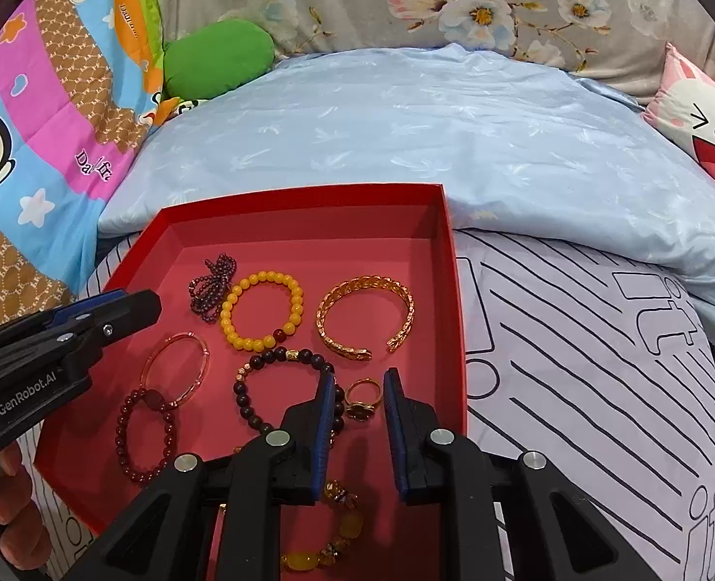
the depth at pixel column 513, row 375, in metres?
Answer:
0.146
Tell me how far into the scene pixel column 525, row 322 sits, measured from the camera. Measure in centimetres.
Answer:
16.6
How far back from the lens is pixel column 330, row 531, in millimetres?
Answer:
106
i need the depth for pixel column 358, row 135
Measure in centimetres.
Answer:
28.8
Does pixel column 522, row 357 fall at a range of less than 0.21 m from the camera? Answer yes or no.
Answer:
Yes
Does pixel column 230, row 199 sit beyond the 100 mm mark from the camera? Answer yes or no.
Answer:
Yes
